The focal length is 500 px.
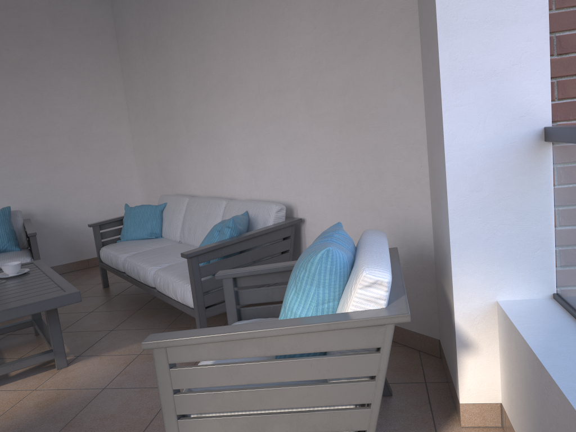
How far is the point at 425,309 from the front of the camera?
251 centimetres

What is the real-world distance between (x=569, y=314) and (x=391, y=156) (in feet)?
3.79

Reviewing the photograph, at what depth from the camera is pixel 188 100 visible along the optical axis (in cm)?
430

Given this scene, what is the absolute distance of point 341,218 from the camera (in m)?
2.91

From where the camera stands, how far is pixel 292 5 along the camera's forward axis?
2.93m

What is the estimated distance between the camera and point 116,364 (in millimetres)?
2834

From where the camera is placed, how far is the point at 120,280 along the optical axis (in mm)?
4744

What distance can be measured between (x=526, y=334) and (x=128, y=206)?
3.78m

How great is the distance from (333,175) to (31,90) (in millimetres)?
3716

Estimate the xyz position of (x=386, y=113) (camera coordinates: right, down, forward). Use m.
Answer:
(0.49, -0.51, 2.49)

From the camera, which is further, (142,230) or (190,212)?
(142,230)

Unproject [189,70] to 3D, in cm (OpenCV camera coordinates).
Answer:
(-82, -121, 417)

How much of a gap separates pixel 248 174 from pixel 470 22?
2.24 meters

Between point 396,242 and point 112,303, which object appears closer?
point 396,242

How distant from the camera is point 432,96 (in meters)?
1.97

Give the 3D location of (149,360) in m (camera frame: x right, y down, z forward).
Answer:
(-0.79, 0.82, 2.85)

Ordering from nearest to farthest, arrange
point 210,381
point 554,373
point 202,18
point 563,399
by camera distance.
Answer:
1. point 563,399
2. point 554,373
3. point 210,381
4. point 202,18

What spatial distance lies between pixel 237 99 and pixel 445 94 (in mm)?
2165

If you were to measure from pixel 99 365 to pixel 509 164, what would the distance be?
2.39 meters

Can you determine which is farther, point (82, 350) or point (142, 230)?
point (142, 230)

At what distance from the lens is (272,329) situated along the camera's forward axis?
144cm

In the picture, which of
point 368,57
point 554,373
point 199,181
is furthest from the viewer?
point 199,181

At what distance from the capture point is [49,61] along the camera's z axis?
201 inches
